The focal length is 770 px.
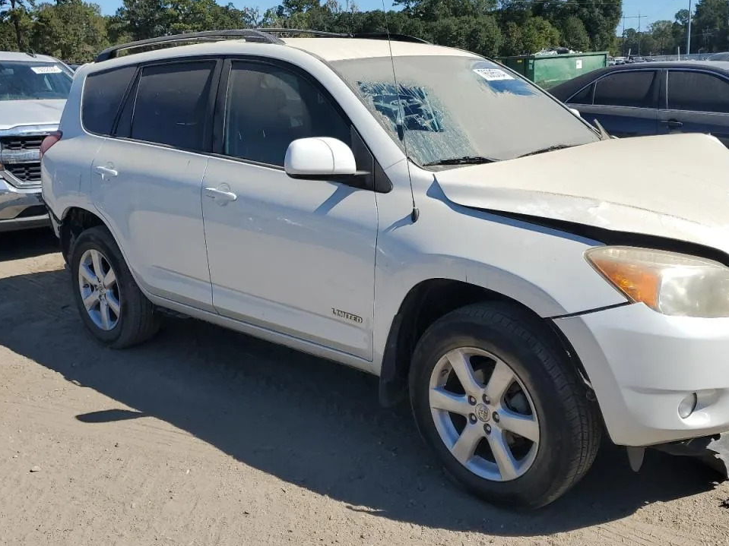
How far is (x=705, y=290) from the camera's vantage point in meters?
2.61

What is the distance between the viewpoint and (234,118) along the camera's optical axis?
13.3ft

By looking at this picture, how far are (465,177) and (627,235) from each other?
74 centimetres

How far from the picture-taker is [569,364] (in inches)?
109

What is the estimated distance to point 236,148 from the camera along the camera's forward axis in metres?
4.02

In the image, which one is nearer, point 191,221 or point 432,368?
point 432,368

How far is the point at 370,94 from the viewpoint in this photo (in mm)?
3558

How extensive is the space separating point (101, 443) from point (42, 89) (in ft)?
20.0

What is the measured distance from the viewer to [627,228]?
2.67 metres

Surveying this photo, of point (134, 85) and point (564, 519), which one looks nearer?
point (564, 519)

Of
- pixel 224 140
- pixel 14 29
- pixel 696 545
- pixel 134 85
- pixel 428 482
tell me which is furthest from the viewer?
pixel 14 29

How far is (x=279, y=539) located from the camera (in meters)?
3.05

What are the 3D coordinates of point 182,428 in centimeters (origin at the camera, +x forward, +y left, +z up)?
(401, 93, -79)

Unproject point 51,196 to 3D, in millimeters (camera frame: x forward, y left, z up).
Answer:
(5325, 2117, 523)

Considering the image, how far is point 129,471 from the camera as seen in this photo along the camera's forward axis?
363cm

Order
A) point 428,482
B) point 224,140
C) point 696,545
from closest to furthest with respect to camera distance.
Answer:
point 696,545, point 428,482, point 224,140

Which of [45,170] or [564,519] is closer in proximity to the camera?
[564,519]

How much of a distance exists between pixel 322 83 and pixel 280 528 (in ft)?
6.49

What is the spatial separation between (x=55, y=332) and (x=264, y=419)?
224cm

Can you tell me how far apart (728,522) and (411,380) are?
135cm

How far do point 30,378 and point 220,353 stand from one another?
1.12 meters

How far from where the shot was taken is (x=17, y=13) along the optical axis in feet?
130

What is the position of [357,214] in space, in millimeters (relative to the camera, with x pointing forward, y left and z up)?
(3343, 29, 255)
